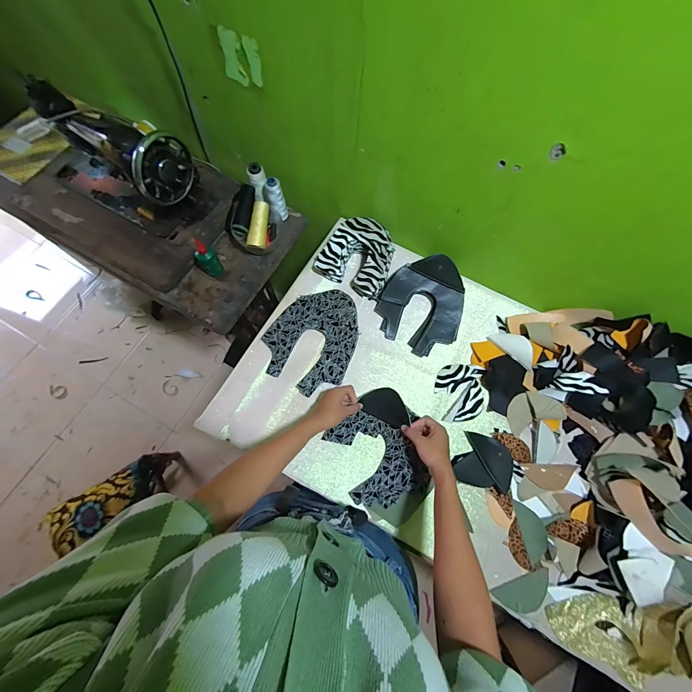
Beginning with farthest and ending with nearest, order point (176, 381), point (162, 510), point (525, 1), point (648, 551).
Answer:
point (176, 381) → point (648, 551) → point (525, 1) → point (162, 510)

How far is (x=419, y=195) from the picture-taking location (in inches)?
24.75

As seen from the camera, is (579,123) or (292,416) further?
(292,416)

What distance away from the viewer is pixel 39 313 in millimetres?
1572

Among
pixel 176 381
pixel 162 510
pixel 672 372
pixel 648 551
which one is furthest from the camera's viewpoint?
pixel 176 381

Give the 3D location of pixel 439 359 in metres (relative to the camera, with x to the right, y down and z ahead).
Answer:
(0.212, 0.032, 0.689)

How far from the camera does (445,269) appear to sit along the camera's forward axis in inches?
27.62

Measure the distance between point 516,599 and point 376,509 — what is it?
0.29m

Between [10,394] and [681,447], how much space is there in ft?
7.08

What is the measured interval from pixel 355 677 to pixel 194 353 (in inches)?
56.76

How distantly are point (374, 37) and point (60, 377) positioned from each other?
5.507 feet

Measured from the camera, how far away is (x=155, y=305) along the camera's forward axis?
142.7cm

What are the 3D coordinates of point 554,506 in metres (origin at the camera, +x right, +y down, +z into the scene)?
(0.410, 0.316, 0.596)

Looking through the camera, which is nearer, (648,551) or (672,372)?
(648,551)

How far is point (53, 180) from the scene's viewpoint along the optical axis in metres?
0.79

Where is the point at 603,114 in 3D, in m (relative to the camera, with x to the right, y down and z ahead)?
(0.324, -0.291, 0.382)

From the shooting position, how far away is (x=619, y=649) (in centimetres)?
51.3

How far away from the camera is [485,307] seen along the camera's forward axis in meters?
0.73

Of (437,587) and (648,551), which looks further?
(648,551)

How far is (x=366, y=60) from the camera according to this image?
46.5cm

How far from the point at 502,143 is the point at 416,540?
69.5 cm

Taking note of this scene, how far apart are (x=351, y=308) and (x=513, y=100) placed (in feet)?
1.40

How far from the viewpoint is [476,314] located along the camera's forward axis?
726 mm
